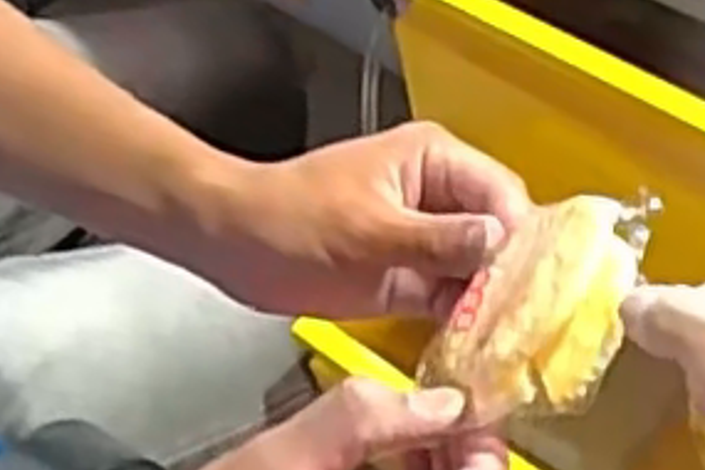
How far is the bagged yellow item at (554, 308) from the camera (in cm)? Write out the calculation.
Endpoints: (646, 192), (484, 425)
Physical span: about 9.2 cm
Apparent span = sqrt((646 - 484)^2 + (425 - 192)^2) = 284 px
Focal length: about 1400 px
Distance from the camera = focal length * physical span / apparent span = 1400 * 9.2 / 284 = 45.4 cm
